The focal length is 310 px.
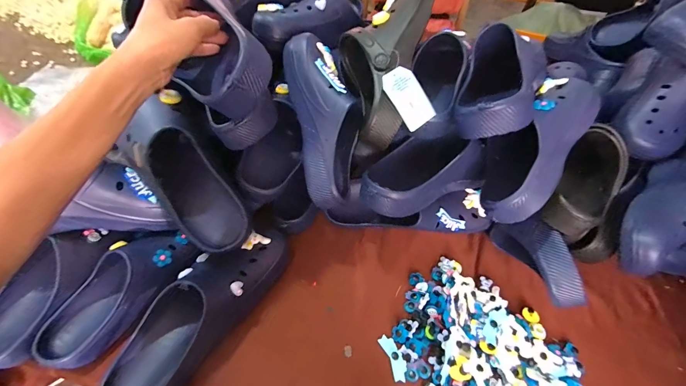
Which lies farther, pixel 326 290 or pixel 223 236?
pixel 326 290

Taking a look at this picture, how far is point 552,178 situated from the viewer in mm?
393

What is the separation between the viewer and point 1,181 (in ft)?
0.717

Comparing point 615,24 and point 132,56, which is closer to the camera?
point 132,56

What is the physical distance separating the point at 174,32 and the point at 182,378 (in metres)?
0.419

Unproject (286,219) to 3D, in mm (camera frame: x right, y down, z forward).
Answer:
(-98, 47, 532)

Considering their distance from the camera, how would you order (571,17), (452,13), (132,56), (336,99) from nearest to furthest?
(132,56), (336,99), (452,13), (571,17)

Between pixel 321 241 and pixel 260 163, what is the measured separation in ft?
0.564

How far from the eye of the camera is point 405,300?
19.92 inches

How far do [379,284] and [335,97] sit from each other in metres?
0.315

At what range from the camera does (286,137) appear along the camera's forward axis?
529mm

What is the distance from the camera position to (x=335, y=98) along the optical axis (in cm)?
43.4

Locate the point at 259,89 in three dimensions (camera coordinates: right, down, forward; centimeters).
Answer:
(-9.7, -12.1, 35.6)

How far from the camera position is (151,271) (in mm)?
453

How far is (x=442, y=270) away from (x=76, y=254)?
57.8 centimetres

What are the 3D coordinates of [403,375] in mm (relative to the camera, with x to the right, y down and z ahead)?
(86, 261, 437)

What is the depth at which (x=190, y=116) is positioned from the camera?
1.554 ft

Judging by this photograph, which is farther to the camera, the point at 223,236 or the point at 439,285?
the point at 439,285

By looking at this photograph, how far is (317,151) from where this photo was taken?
45.3 cm

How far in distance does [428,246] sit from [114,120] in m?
0.494

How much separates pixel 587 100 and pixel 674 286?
0.398 m

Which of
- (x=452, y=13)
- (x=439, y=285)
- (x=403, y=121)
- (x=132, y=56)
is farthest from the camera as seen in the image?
(x=452, y=13)

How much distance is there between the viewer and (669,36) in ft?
1.640
